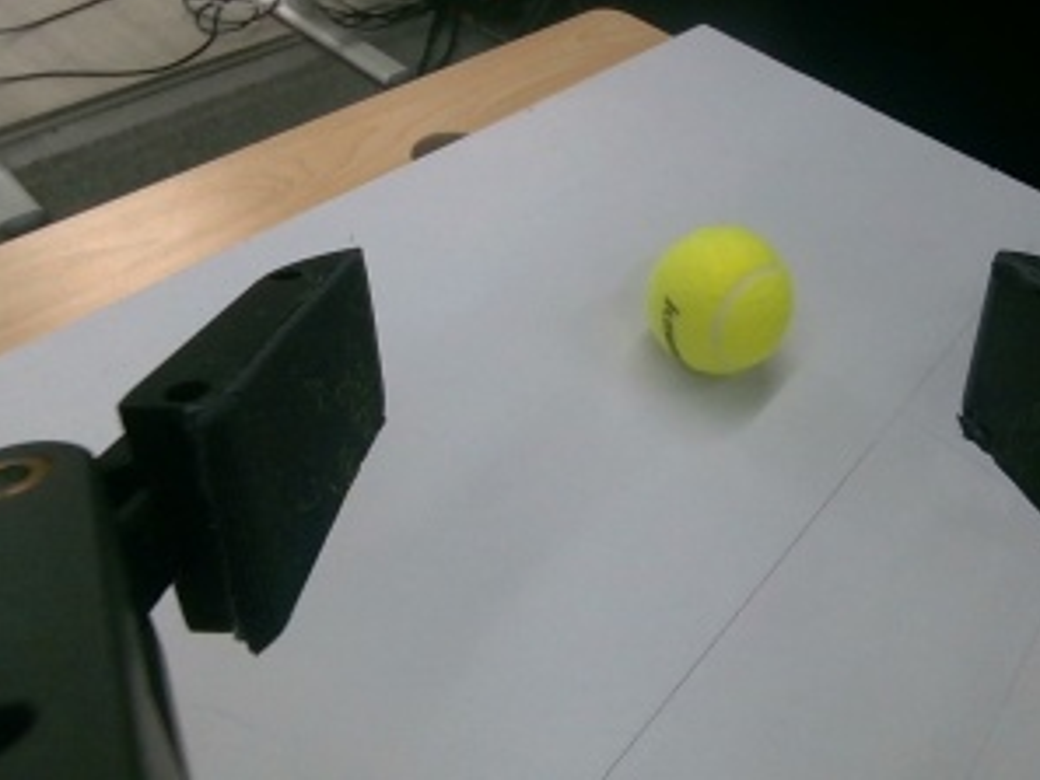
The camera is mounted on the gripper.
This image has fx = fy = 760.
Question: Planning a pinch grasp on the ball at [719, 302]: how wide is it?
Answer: 6.4 cm

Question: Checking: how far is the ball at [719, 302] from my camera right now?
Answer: 32.0 cm

